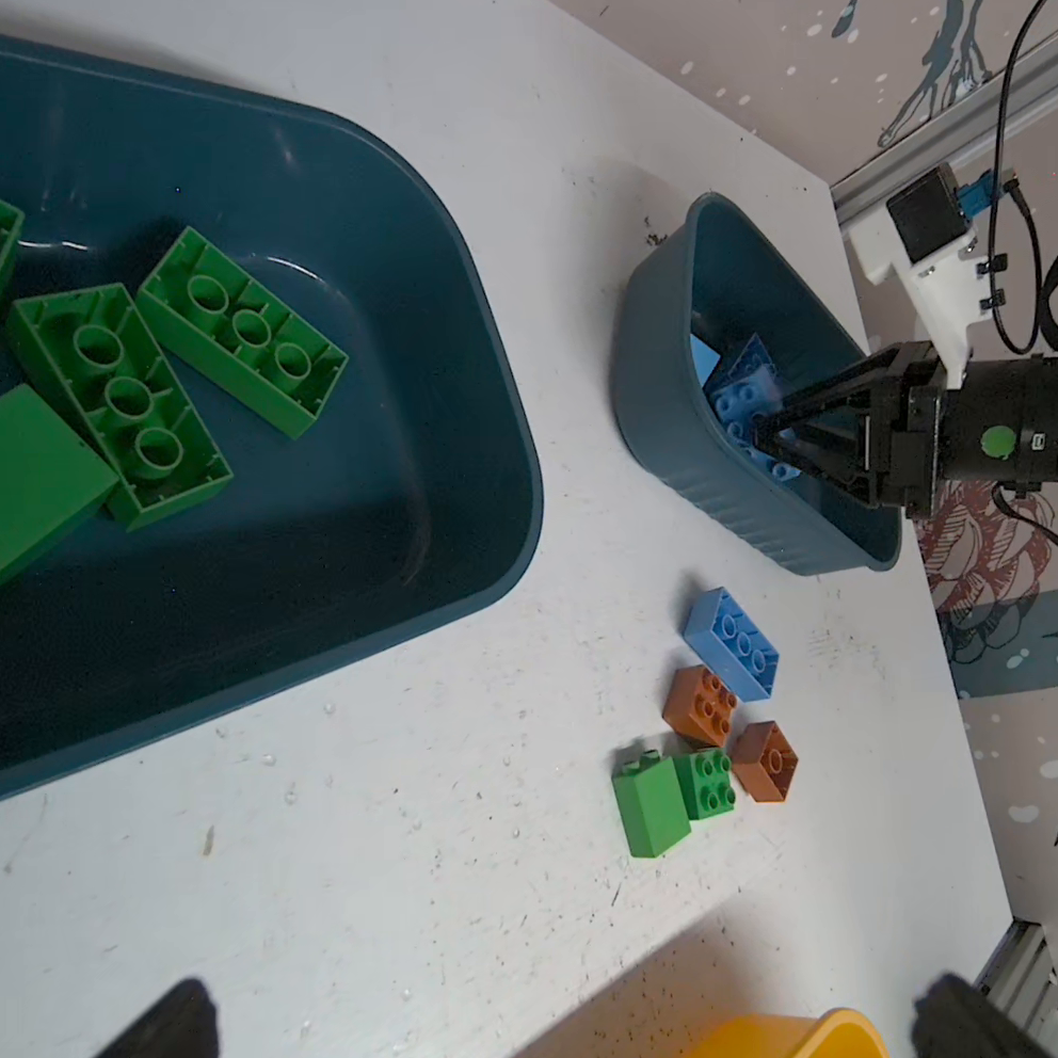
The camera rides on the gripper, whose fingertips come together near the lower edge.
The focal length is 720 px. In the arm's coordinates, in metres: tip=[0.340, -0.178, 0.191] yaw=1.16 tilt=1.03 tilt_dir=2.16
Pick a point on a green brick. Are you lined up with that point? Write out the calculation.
Green brick: at (218, 319)
Spot straight below the gripper: (161, 938)
Error right in the picture ~ -0.020 m, ignoring height (the point only appears right of the landing spot because of the viewpoint)
Error up in the picture ~ 0.183 m
Picture right, in the arm's axes = (cos(yaw), sin(yaw)) = (cos(1.16), sin(1.16)) = (0.399, 0.917)
Picture up, in the arm's axes = (-sin(yaw), cos(yaw)) = (-0.917, 0.399)
Move = error right * picture right + error up * picture up = -0.020 * (0.399, 0.917) + 0.183 * (-0.917, 0.399) = (-0.176, 0.055) m
New position = tip + move = (0.340, -0.178) + (-0.176, 0.055) = (0.164, -0.123) m
Length of the move = sqrt((-0.176)**2 + 0.055**2) = 0.184 m
Lined up (within 0.02 m)? 0.184 >= 0.02, so no
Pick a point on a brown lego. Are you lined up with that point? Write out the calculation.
Brown lego: at (765, 759)
Spot straight below the gripper: (161, 938)
Error right in the picture ~ 0.301 m
Error up in the picture ~ 0.072 m
Picture right, in the arm's axes = (cos(yaw), sin(yaw)) = (cos(1.16), sin(1.16)) = (0.399, 0.917)
Picture up, in the arm's axes = (-sin(yaw), cos(yaw)) = (-0.917, 0.399)
Move = error right * picture right + error up * picture up = 0.301 * (0.399, 0.917) + 0.072 * (-0.917, 0.399) = (0.054, 0.305) m
New position = tip + move = (0.340, -0.178) + (0.054, 0.305) = (0.394, 0.127) m
Length of the move = sqrt(0.054**2 + 0.305**2) = 0.310 m
Lined up (within 0.02 m)? 0.310 >= 0.02, so no
